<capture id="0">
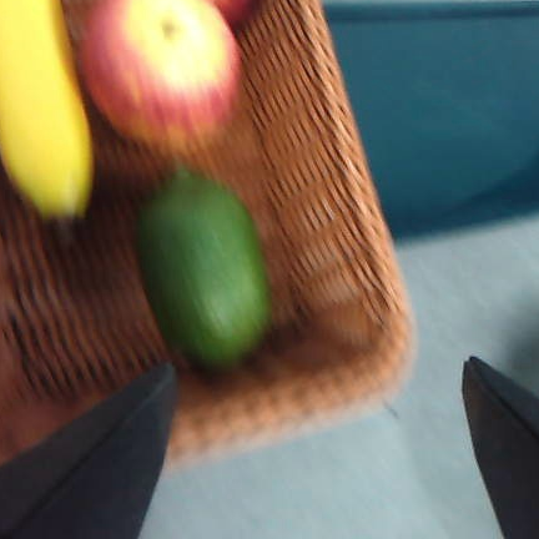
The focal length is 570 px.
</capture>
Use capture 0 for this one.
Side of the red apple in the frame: left.
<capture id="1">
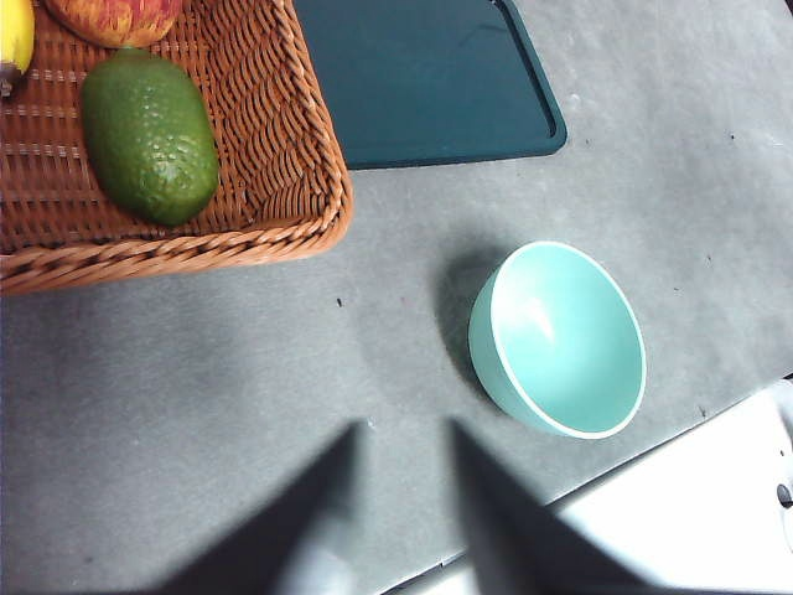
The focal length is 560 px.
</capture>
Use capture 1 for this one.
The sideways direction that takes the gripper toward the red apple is left.
